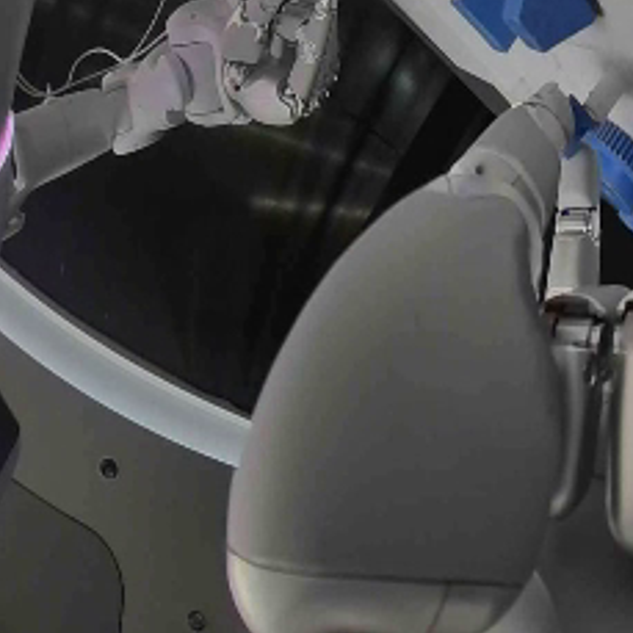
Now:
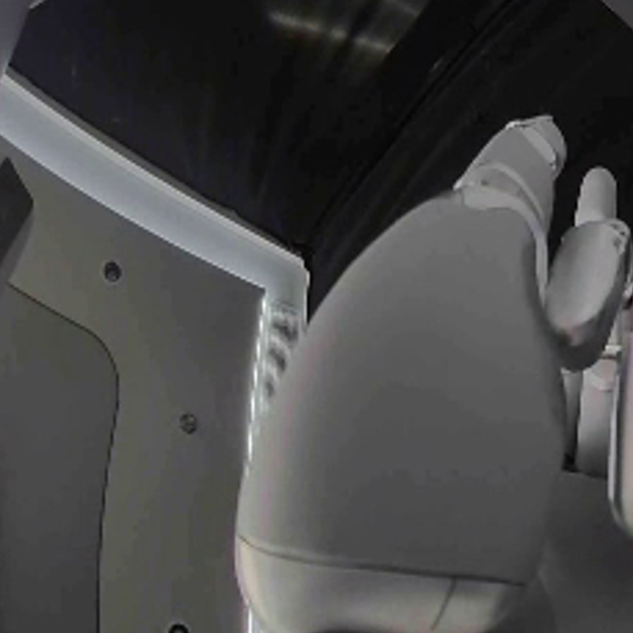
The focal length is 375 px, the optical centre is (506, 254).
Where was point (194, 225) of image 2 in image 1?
[190, 416]
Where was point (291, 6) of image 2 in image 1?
[266, 190]
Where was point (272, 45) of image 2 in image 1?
[249, 236]
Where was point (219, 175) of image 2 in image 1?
[211, 365]
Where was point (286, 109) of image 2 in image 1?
[269, 296]
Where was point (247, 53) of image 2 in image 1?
[227, 246]
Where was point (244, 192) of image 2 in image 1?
[237, 380]
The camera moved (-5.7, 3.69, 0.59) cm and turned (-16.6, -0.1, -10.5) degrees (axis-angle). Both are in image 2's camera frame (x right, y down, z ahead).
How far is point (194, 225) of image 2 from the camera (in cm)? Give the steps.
In image 1: (190, 416)
Lens distortion: too large to triangulate
Estimated depth ≈ 124.8 cm
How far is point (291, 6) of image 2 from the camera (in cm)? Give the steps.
In image 1: (266, 190)
Lens distortion: too large to triangulate
Estimated depth ≈ 107.8 cm
